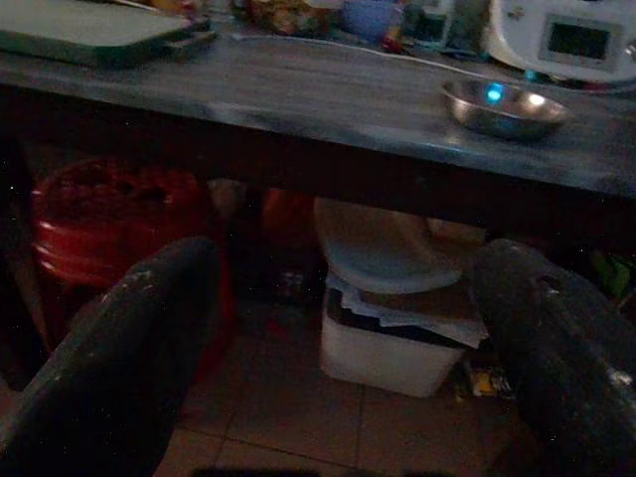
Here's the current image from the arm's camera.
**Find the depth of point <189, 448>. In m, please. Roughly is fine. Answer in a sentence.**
It's 0.80 meters away.

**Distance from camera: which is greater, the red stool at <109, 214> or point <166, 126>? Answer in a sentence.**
The red stool at <109, 214> is deeper.

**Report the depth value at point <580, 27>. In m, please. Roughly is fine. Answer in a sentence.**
It's about 0.65 meters away.

